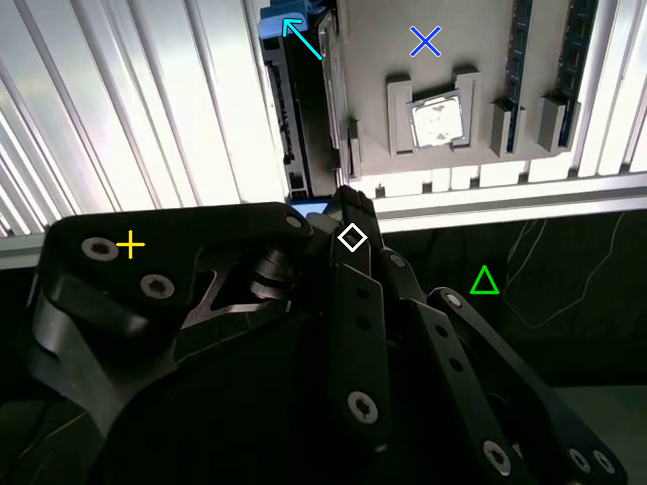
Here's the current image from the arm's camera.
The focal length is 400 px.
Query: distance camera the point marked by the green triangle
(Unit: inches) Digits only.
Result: 55.6
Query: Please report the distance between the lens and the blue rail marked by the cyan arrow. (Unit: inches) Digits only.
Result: 5.1
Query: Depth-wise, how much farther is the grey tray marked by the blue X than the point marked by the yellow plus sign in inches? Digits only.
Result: 7.7
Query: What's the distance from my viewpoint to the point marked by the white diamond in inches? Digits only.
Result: 4.8
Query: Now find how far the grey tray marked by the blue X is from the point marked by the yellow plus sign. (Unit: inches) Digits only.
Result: 10.3
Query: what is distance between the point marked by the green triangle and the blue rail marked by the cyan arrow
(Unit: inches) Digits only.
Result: 56.2
